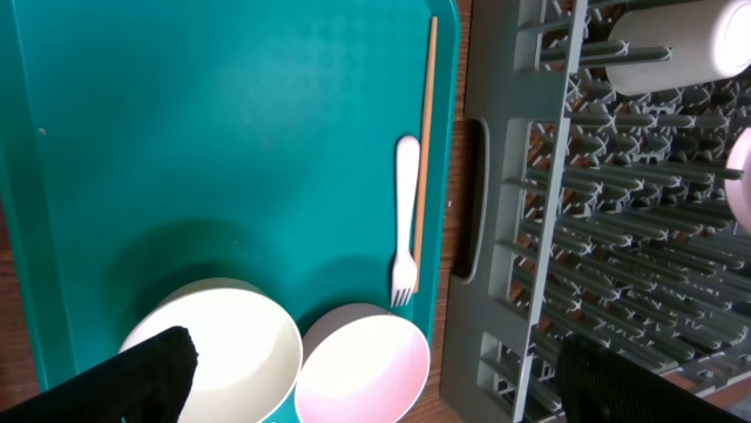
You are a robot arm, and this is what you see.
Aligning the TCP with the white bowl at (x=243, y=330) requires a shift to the left.
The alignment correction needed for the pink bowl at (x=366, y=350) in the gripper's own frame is one centimetre left and twenty centimetres down.
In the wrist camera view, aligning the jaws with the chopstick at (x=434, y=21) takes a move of five centimetres right and eight centimetres up.
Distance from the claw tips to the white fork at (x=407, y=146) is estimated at twenty-four centimetres.
